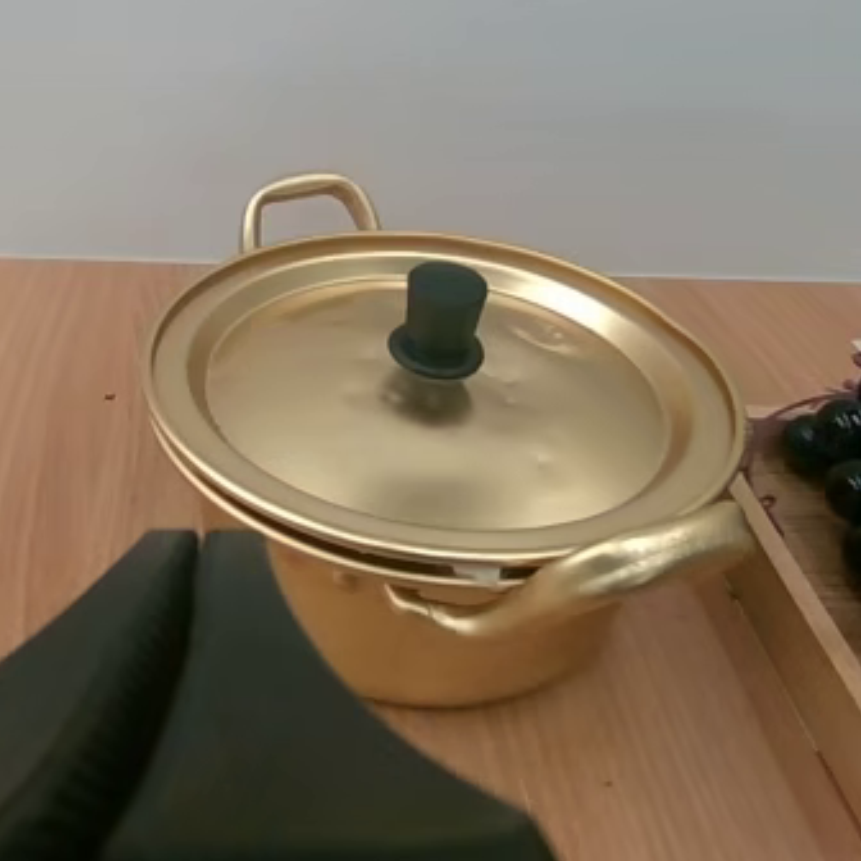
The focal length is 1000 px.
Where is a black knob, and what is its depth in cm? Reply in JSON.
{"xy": [439, 319], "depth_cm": 27.8}
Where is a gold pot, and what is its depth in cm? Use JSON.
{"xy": [447, 483], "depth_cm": 24.7}
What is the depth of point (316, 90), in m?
0.46
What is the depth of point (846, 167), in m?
0.49
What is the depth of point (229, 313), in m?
0.32
